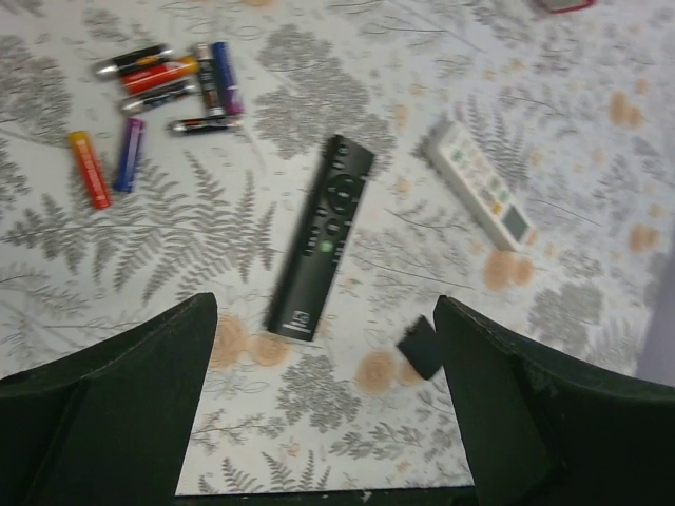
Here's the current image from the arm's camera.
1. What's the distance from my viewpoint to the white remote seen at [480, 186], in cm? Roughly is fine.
The white remote seen at [480, 186] sits about 36 cm away.
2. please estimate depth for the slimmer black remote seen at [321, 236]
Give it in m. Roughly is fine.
About 0.30 m.
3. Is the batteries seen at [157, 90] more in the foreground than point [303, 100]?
Yes.
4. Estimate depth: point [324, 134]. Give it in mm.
The depth is 305 mm.
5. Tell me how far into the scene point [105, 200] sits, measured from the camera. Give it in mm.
That's 234 mm.
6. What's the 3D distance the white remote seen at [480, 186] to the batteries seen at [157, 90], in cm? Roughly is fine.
approx 27 cm
